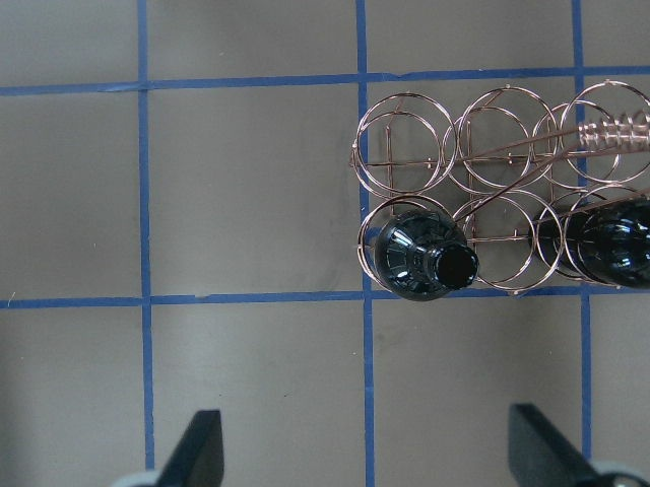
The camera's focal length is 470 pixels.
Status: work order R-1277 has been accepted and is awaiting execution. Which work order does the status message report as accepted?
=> Work order R-1277
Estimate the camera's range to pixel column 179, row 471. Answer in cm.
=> 11.0
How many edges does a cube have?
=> Twelve edges
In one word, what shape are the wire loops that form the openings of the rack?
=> Circular
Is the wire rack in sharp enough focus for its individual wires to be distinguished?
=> Yes, the individual wires are clearly distinguishable.
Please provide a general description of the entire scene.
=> The photo looks down on a plain greyish surface marked with a grid of blue lines. A copper-coloured wire rack holding dark, glossy bottles stands toward the upper right. Two dark gripper fingers are visible along the bottom edge.
